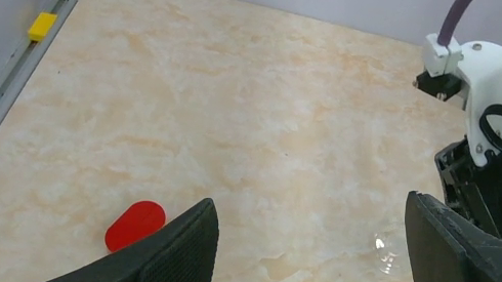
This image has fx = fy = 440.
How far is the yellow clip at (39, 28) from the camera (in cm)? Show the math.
Actual size ≈ 5.2 cm
Opposite edges: (32, 41), (50, 12)
Size in pixels = sqrt((50 - 32)^2 + (41 - 12)^2) = 34 px
Depth = focal length * actual size / size in pixels = 440 * 5.2 / 34 = 67.3 cm
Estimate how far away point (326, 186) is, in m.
0.559
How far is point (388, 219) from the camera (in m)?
0.552
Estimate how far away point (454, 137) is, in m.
0.681
